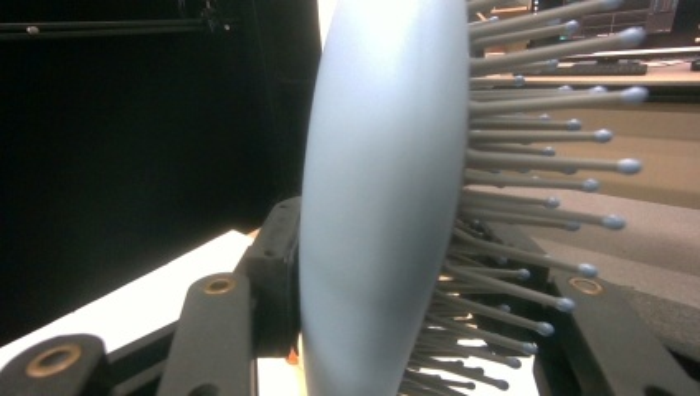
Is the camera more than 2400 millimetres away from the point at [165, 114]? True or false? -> false
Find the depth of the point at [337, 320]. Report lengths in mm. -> Around 62 millimetres.
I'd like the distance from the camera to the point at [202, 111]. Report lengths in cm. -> 137.1 centimetres.
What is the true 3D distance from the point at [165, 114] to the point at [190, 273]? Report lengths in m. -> Just about 0.955 metres.
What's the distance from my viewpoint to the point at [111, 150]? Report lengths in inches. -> 46.1 inches.
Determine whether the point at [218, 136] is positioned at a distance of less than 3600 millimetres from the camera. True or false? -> true
